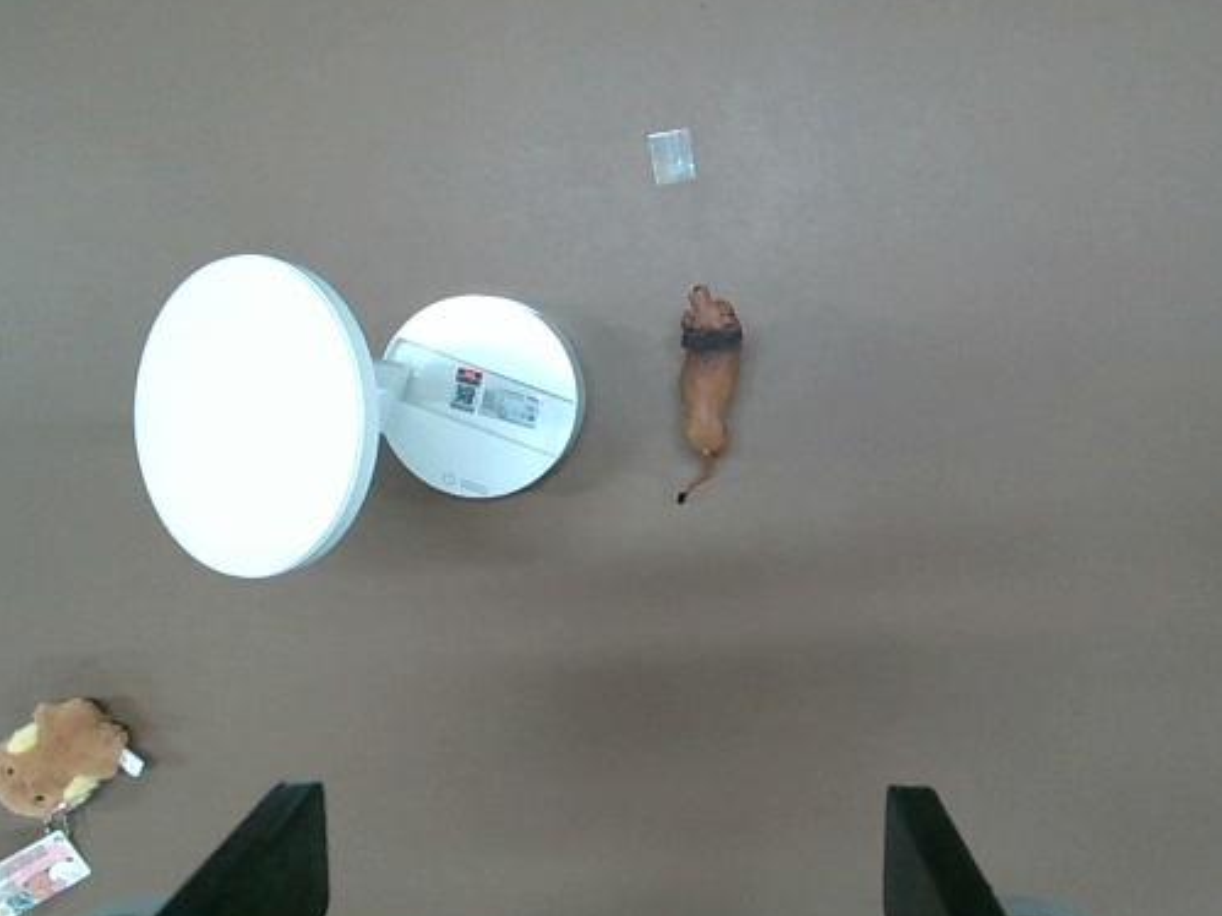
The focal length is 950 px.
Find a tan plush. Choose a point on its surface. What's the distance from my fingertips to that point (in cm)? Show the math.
Where the fingertips would meet: pixel (609, 807), depth ≈ 16.4 cm
Tan plush: pixel (55, 762), depth ≈ 58.9 cm
Ahead = object depth - fingertip depth = 58.9 - 16.4 = 42.5 cm
Right of the fingertips ≈ -37.4 cm
Down from the fingertips ≈ 13.4 cm
Distance = √(ahead² + right² + down²) = √(42.5² + (-37.4)² + 13.4²) = 58.2 cm
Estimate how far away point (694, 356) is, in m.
0.517
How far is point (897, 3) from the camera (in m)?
0.544
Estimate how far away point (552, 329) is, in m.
0.541
